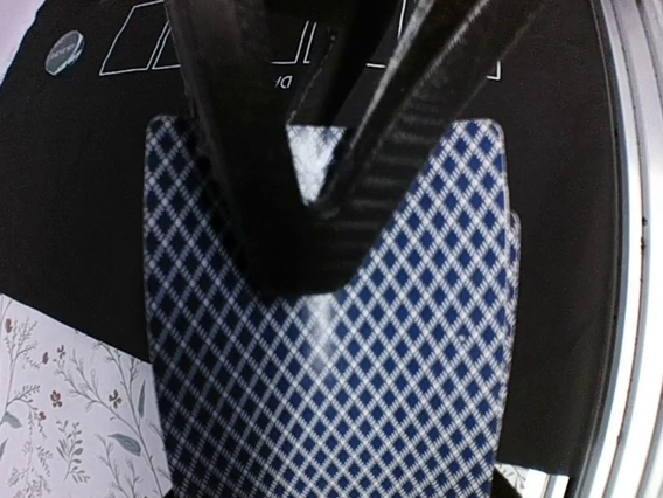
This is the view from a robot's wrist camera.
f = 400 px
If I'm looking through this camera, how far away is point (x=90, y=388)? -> It's about 27.5 cm away.
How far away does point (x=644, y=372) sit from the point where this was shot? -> The depth is 19.5 cm.
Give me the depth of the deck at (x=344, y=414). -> Maybe 5.9 cm.
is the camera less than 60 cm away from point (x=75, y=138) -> Yes
